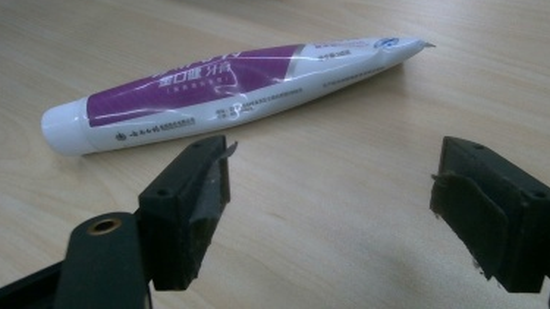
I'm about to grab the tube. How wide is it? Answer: roughly 36 mm
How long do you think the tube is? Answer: Roughly 188 mm at its longest.
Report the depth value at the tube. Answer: Roughly 161 mm from the viewpoint.
